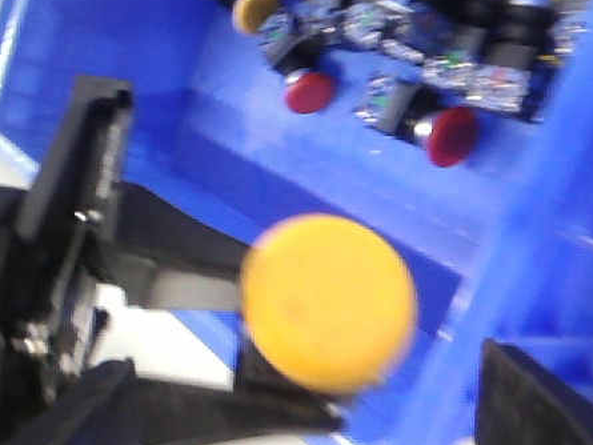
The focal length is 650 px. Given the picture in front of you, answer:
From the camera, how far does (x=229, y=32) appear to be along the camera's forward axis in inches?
22.20

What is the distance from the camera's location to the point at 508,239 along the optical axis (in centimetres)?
20.1

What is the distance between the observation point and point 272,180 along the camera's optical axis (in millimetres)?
502

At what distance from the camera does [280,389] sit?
164mm

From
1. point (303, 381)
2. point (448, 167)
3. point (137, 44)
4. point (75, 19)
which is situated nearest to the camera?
point (303, 381)

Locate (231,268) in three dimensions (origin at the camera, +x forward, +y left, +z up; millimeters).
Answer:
(163, 16, -11)

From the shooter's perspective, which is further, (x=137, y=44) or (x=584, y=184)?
(x=137, y=44)

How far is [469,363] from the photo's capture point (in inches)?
7.89

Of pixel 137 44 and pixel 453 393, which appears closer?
pixel 453 393

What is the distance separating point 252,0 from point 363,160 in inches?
6.25

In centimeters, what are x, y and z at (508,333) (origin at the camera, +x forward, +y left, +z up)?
(21.6, -7.0, -3.7)

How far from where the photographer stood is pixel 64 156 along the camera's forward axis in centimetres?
17.3

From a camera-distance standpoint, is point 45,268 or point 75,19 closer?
point 45,268

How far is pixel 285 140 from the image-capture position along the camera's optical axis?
0.499 metres

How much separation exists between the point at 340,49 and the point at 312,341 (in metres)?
0.355

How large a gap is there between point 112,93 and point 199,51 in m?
0.407

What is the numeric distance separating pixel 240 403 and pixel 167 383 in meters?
0.019

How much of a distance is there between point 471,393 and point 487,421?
9.8 centimetres

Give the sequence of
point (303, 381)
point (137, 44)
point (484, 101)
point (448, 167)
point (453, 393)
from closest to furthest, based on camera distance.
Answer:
point (303, 381), point (453, 393), point (484, 101), point (448, 167), point (137, 44)

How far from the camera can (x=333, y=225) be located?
154 millimetres

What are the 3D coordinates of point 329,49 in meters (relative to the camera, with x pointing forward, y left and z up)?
(0.472, -0.024, 0.125)

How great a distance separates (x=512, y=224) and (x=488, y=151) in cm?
18.6

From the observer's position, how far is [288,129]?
49.9 cm
